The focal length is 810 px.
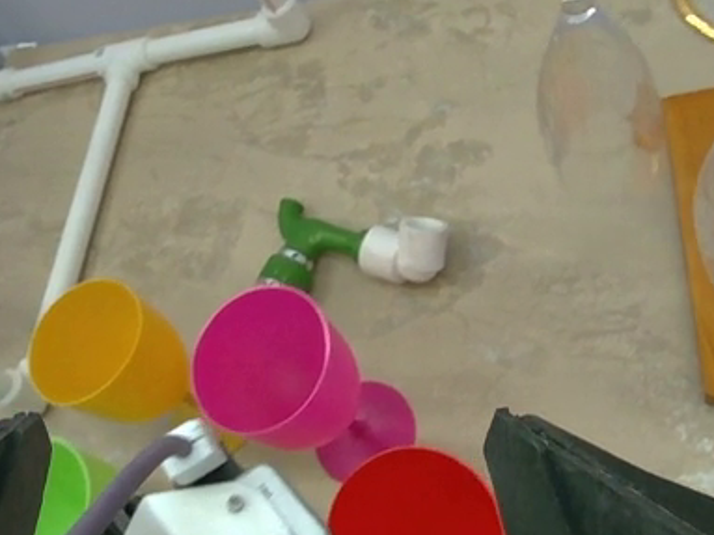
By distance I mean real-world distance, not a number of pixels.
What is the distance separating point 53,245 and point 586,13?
0.589 meters

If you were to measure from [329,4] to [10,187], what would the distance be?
15.10 inches

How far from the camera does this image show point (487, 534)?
36.4 centimetres

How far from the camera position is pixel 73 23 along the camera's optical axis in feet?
2.893

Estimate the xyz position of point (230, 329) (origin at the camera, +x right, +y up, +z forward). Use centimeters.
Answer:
(-7.4, -3.5, 46.1)

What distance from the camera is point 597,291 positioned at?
0.555 m

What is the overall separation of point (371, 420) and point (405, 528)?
0.175m

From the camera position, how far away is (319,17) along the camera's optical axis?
76.1 cm

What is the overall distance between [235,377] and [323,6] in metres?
0.430

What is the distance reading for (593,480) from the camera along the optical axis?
0.109 m

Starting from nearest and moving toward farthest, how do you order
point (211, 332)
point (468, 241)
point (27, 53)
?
point (211, 332) < point (468, 241) < point (27, 53)

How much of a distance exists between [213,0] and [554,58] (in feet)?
1.798

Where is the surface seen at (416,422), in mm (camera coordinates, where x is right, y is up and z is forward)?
(39, -106, 561)

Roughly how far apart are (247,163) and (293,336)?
28.4 cm

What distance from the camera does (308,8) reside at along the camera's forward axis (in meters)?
0.774

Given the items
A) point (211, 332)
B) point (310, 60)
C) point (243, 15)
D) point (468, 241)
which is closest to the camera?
point (211, 332)

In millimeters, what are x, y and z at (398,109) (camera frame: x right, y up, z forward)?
(32, 132, 682)

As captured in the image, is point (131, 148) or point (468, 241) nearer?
point (468, 241)

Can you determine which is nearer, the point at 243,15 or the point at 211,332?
the point at 211,332

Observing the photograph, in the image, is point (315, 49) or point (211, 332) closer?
point (211, 332)

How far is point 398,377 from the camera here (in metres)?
0.580

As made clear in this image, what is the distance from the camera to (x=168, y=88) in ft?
2.623

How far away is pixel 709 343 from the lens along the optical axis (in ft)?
1.629
